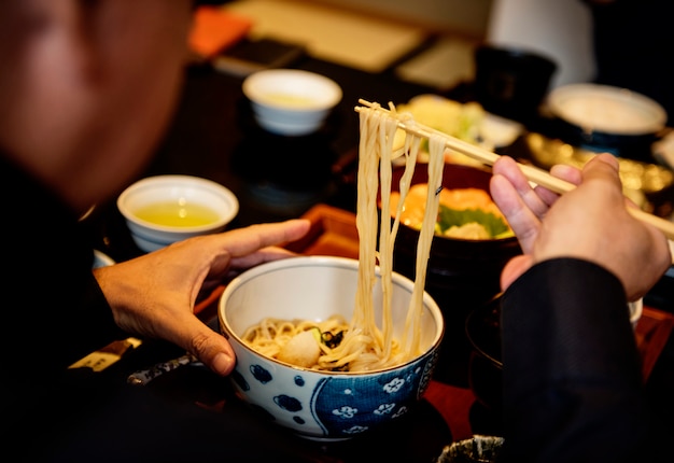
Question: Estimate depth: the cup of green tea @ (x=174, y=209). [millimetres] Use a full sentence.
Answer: The camera sees the cup of green tea @ (x=174, y=209) at a depth of 837 mm.

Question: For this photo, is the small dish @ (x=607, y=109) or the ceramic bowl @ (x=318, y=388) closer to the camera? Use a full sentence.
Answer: Comparing the small dish @ (x=607, y=109) with the ceramic bowl @ (x=318, y=388), the nearer to the camera is the ceramic bowl.

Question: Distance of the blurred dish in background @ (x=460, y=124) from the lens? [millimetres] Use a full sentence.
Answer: In this image, the depth of the blurred dish in background @ (x=460, y=124) is roughly 1024 mm.

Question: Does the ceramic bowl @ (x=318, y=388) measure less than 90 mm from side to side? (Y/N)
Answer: N

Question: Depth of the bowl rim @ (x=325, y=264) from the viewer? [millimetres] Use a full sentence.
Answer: The distance between the camera and the bowl rim @ (x=325, y=264) comes out to 723 mm.

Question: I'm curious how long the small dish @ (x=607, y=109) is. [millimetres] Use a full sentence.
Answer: The longest visible dimension of the small dish @ (x=607, y=109) is 127 mm.

